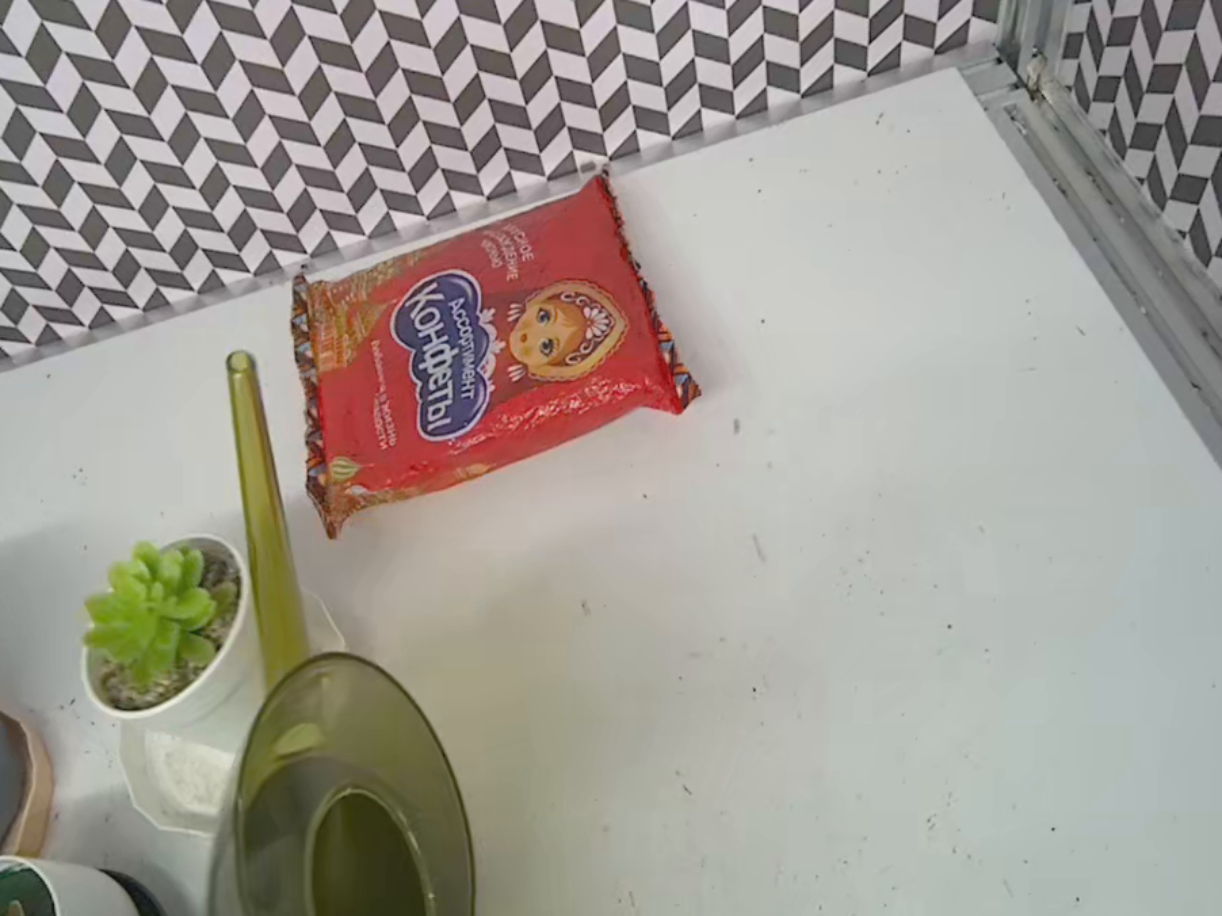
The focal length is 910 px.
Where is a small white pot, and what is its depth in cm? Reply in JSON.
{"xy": [94, 908], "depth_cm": 41.2}
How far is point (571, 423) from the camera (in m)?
0.517
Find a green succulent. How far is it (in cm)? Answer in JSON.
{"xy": [157, 621], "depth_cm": 43.8}
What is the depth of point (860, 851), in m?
0.392
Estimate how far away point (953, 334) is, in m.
0.518
